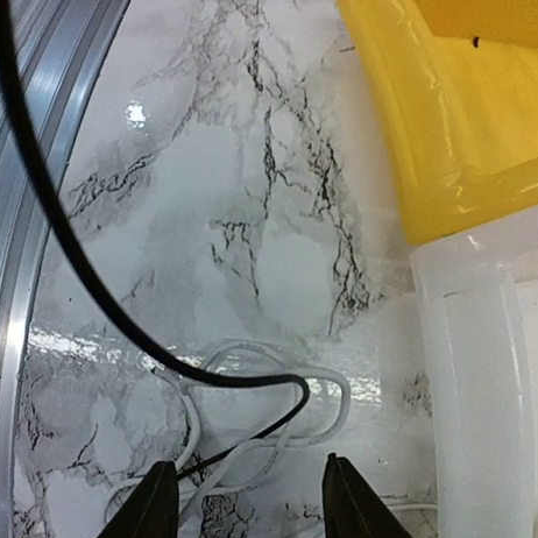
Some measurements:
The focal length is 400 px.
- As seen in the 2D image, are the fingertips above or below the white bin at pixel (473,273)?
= below
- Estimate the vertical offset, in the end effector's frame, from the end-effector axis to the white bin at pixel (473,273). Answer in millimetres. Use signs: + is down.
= -48
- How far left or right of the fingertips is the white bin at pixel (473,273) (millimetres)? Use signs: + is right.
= 57
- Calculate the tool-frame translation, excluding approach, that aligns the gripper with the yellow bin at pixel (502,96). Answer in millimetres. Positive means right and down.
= 117, -98
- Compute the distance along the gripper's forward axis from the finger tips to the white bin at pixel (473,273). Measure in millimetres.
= 22
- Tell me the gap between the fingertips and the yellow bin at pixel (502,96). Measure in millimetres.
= 186
